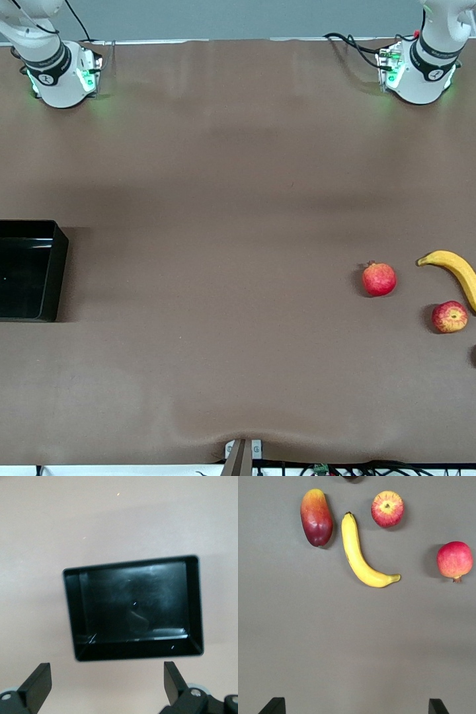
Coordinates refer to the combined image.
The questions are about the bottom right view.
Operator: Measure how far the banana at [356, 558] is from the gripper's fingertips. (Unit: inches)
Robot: 17.1 in
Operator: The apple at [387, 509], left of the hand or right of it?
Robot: right
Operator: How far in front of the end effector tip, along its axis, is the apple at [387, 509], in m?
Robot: 0.358 m
